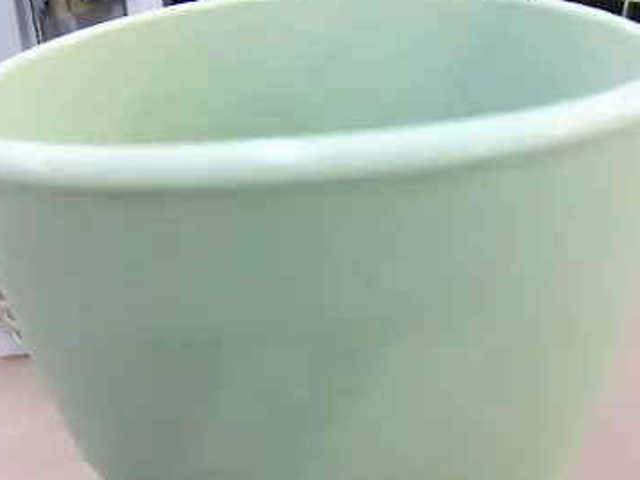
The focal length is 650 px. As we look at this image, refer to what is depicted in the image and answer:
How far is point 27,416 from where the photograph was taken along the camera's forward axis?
251 mm

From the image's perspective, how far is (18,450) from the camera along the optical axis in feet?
0.765

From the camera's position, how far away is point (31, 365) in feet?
0.924

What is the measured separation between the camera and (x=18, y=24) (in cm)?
361.9

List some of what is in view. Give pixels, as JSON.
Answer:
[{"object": "mint cup", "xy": [335, 297]}]

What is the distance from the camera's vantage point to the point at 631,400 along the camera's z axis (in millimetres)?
233
